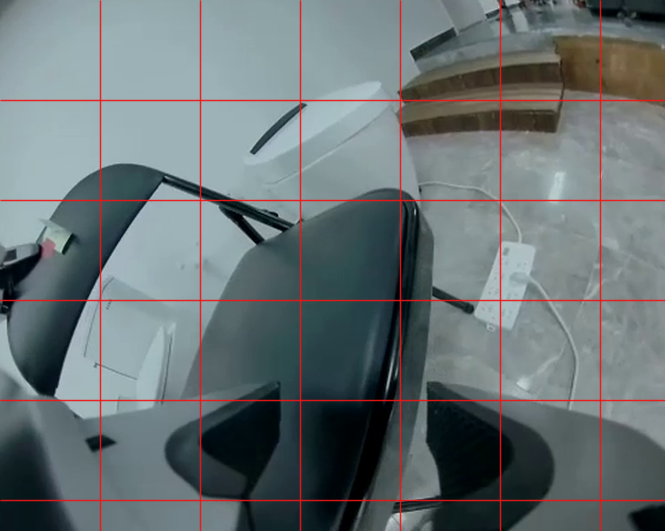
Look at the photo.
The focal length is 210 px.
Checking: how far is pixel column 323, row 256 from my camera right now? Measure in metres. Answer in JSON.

{"estimate_m": 0.156}

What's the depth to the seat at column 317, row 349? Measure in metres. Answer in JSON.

{"estimate_m": 0.119}

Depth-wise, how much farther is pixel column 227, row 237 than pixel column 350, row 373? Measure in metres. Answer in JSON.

{"estimate_m": 0.943}

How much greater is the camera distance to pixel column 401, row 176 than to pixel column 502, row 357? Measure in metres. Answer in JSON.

{"estimate_m": 0.219}

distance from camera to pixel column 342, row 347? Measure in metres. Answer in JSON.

{"estimate_m": 0.111}

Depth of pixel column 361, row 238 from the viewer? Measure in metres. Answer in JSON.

{"estimate_m": 0.144}

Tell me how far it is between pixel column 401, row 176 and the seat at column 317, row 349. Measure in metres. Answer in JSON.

{"estimate_m": 0.573}

